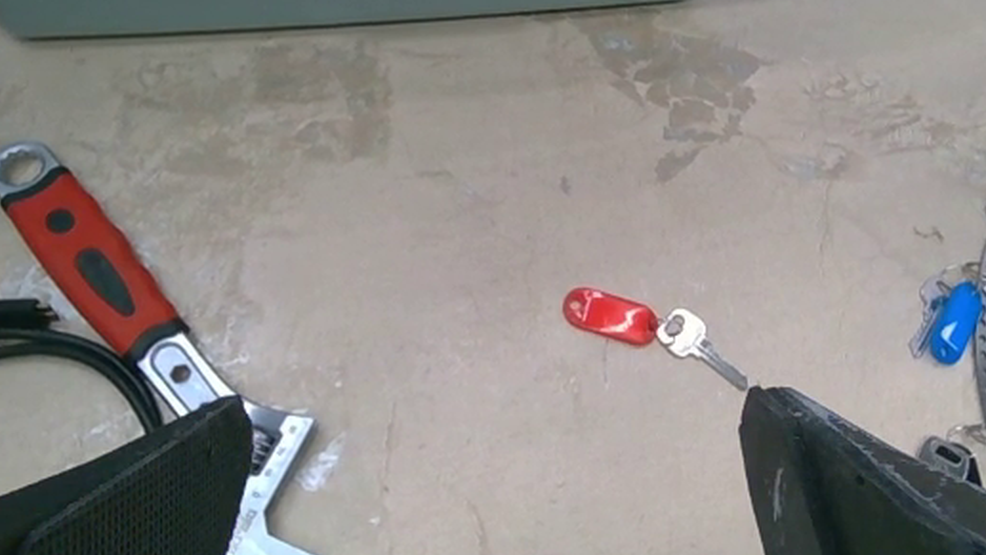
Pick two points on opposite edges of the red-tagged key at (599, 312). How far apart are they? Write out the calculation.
Actual size ≈ 4.7 cm
Endpoints: (566, 302), (655, 330)
Size in pixels = √((655 − 566)² + (330 − 302)²) = 93 px
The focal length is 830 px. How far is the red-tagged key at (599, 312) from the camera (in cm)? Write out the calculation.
Depth = focal length × actual size / size in pixels = 830 × 4.7 / 93 = 41.9 cm
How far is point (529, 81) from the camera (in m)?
0.479
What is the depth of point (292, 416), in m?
0.361
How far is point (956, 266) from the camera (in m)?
0.467
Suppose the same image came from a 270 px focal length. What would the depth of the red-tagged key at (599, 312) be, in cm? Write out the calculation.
Depth = focal length × actual size / size in pixels = 270 × 4.7 / 93 = 13.6 cm
